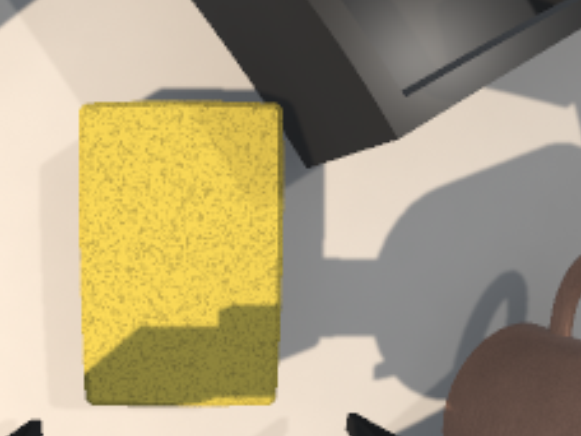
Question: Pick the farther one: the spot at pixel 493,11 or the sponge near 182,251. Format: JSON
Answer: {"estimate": "spot at pixel 493,11"}

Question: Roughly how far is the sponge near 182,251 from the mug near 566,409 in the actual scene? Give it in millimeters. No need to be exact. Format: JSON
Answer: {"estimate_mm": 124}

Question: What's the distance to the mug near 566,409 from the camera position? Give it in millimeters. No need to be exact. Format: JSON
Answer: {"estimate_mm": 134}

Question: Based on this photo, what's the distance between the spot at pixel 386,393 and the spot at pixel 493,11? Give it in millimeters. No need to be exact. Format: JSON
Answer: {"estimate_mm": 159}

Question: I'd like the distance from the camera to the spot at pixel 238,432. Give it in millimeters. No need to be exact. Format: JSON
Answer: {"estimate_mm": 173}

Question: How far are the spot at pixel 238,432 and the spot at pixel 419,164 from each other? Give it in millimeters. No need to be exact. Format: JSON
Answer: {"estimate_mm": 118}

